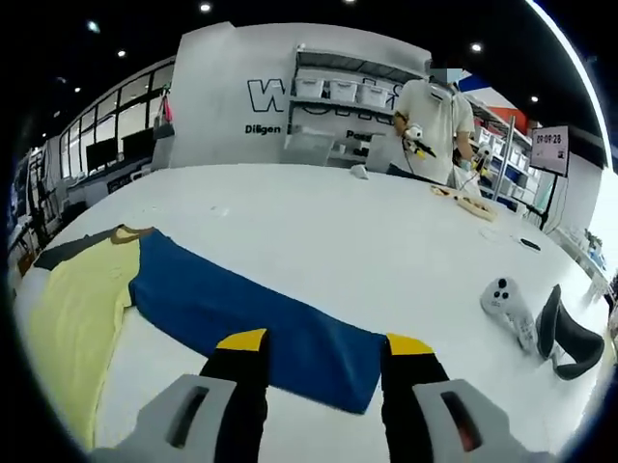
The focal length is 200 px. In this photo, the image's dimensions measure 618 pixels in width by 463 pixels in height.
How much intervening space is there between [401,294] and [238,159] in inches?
104.41

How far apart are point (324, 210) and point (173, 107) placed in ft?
9.364

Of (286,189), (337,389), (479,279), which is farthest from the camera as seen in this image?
(286,189)

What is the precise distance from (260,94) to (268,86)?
0.146 metres

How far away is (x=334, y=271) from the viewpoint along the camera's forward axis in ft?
0.894

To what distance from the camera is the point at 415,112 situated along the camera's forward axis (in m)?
0.875

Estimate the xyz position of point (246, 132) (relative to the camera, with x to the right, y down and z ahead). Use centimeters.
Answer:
(-94.1, -138.0, 217.4)

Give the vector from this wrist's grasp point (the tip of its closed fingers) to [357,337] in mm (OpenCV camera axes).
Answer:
(25, 39, 58)

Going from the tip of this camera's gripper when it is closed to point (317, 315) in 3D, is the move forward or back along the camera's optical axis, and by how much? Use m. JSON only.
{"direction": "forward", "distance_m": 0.076}

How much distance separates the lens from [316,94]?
5.225 ft

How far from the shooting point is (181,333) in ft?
0.512

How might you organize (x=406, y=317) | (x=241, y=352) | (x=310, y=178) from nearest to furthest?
(x=241, y=352)
(x=406, y=317)
(x=310, y=178)

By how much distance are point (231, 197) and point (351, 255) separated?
1.164 ft

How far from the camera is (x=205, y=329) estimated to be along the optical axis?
167mm

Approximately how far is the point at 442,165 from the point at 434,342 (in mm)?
1072

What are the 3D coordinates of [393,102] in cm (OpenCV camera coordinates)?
(94.6, -184.3, 210.8)

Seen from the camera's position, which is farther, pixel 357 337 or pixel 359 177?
pixel 359 177

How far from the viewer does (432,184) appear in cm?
94.4

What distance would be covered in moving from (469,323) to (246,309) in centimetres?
27.4

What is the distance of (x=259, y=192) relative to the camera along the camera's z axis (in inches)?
20.69

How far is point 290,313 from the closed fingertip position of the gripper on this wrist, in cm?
8.9

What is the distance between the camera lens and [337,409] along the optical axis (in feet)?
0.397

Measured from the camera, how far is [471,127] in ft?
2.644

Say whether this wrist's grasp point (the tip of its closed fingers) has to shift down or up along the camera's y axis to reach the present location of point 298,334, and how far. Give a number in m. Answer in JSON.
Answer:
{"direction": "down", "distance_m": 0.034}

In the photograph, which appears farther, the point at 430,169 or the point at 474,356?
the point at 430,169

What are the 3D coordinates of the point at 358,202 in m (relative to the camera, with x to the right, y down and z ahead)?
(0.098, -0.107, 0.528)
